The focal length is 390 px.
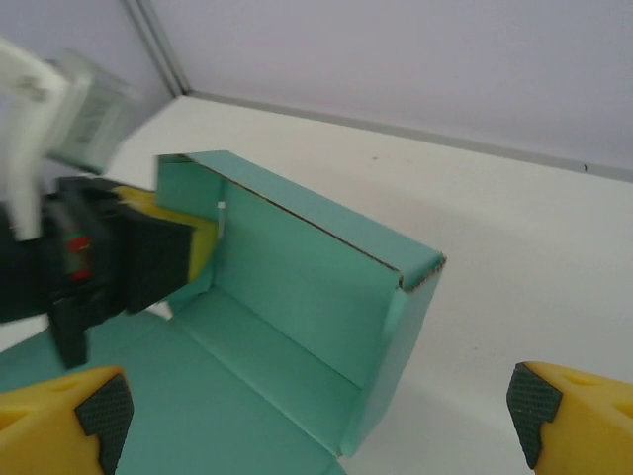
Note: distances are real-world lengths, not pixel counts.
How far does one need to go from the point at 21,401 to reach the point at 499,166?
0.478 metres

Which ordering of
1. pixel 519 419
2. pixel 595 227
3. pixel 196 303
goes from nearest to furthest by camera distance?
pixel 519 419, pixel 196 303, pixel 595 227

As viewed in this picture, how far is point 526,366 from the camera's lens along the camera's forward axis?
0.289ft

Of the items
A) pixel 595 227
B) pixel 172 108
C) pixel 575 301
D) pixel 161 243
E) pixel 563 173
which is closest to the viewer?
pixel 161 243

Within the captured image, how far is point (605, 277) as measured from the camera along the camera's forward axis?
339 mm

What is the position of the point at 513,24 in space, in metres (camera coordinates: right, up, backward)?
(0.193, 0.211, -0.379)

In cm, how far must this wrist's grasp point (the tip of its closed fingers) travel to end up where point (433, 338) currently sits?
26.5

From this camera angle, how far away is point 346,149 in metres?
0.527

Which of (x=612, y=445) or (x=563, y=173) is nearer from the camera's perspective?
(x=612, y=445)

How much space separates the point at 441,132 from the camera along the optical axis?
0.512 metres

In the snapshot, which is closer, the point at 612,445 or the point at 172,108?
the point at 612,445

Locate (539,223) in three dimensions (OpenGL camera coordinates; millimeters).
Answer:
(224, 14, -389)

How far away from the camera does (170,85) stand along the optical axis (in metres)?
0.727

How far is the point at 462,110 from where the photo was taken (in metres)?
0.474

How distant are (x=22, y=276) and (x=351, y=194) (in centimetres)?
35.7

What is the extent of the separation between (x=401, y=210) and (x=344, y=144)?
0.488ft

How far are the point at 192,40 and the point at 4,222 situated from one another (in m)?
0.590

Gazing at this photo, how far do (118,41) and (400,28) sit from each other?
1.545ft

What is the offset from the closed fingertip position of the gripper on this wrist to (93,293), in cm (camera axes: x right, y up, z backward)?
(-10.3, 1.0, -8.1)

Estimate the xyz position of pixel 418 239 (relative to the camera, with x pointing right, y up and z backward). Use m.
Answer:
(0.105, -0.003, -0.405)

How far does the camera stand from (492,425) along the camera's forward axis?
0.283m

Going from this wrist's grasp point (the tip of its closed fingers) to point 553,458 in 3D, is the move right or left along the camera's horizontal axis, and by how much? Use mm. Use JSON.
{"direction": "right", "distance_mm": 47}

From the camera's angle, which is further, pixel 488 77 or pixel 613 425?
pixel 488 77

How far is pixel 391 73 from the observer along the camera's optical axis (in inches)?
19.34

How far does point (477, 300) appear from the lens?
0.349m

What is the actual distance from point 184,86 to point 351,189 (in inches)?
18.07

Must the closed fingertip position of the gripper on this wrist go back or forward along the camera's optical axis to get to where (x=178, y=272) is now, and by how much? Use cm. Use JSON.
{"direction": "forward", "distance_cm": 11.9}
